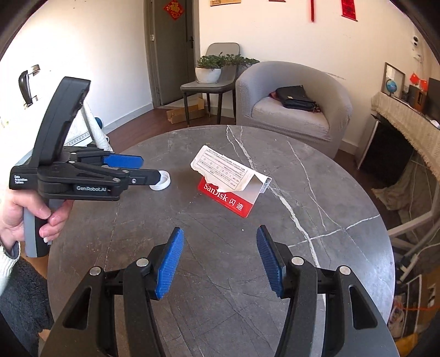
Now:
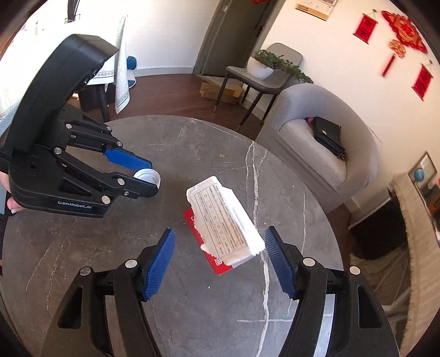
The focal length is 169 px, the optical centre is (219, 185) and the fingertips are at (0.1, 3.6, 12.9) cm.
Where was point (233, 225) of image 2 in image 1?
[232, 164]
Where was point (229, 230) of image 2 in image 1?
[231, 168]
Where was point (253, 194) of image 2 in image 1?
[244, 156]
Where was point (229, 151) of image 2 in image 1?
[212, 139]
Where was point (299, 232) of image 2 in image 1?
[297, 167]
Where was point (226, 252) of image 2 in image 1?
[236, 183]
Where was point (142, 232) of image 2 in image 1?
[170, 214]
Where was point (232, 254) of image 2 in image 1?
[241, 182]
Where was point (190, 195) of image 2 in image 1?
[194, 166]
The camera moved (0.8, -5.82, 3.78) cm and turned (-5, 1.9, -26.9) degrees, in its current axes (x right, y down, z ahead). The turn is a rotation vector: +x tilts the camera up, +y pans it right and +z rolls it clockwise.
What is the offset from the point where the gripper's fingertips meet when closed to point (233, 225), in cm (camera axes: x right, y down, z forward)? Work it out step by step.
Match in image 1: (232, 164)
Lens distortion: small
With the camera's turn undone = (232, 164) rotated by (5, -1.9, 26.9) degrees = (238, 156)
Shift in y = 156 - 225 = -69 px
Pixels from centre = 156 - 185 = -29 px
Depth = (focal length * move down - pixels from centre * move ahead) / shift = (169 * (-5.82) - (-29) * 3.78) / (-69) = (-983.58 - (-109.62)) / (-69) = -873.96 / (-69) = 12.7 cm
Right of the camera = (x - centre x) * depth / focal length = (233 - 219) * 12.7 / 169 = 1.1 cm
Down from the camera = (y - centre y) * depth / focal length = (225 - 185) * 12.7 / 169 = 3.0 cm
From the fingertips = (right, down, depth) - fingertips = (1.1, 3.0, 12.7) - (0.1, 3.6, 12.9) = (1.0, -0.6, -0.2) cm
Is that point where the fingertips would close? yes
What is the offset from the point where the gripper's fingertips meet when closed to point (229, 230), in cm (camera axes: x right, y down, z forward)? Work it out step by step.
Match in image 1: (231, 168)
Lens distortion: small
With the camera's turn undone = (231, 168) rotated by (5, -1.9, 26.9) degrees = (236, 160)
Shift in y = 160 - 230 = -70 px
Pixels from centre = 160 - 185 = -25 px
Depth = (focal length * move down - pixels from centre * move ahead) / shift = (169 * (-5.82) - (-25) * 3.78) / (-70) = (-983.58 - (-94.5)) / (-70) = -889.08 / (-70) = 12.7 cm
Right of the camera = (x - centre x) * depth / focal length = (229 - 219) * 12.7 / 169 = 0.8 cm
Down from the camera = (y - centre y) * depth / focal length = (230 - 185) * 12.7 / 169 = 3.4 cm
From the fingertips = (right, down, depth) - fingertips = (0.8, 3.4, 12.7) - (0.1, 3.6, 12.9) = (0.7, -0.2, -0.2) cm
Is that point where the fingertips would close? yes
